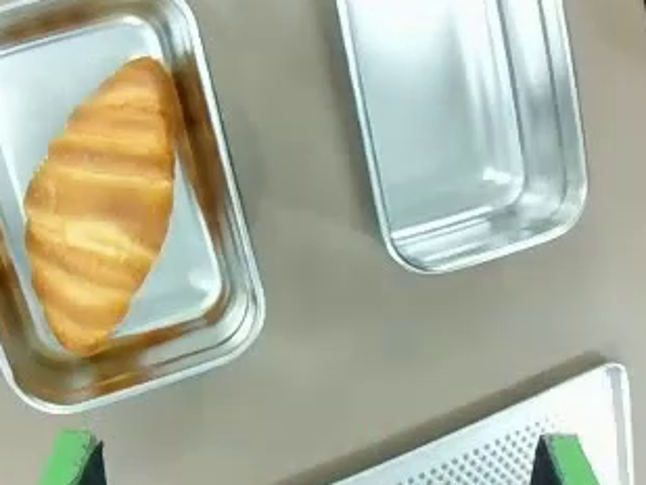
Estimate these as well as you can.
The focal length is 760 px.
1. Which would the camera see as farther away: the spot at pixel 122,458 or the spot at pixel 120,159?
spot at pixel 122,458
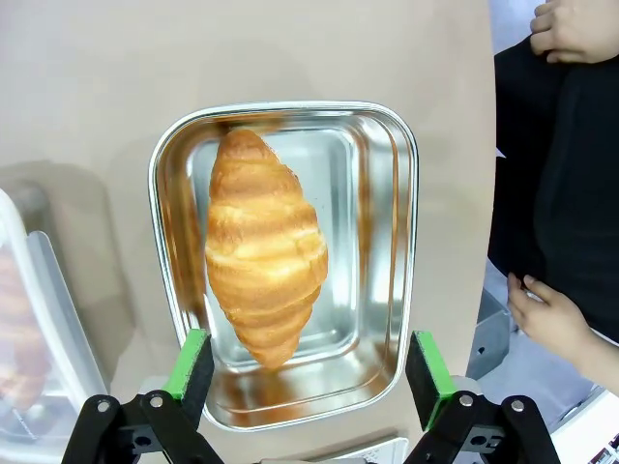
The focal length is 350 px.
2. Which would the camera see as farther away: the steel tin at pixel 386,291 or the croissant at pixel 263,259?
steel tin
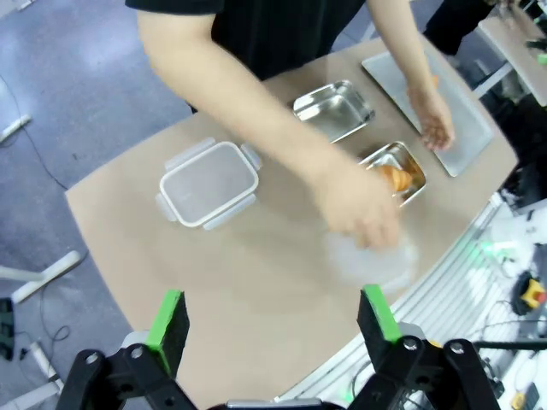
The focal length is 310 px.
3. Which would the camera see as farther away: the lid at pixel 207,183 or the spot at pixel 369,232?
lid at pixel 207,183
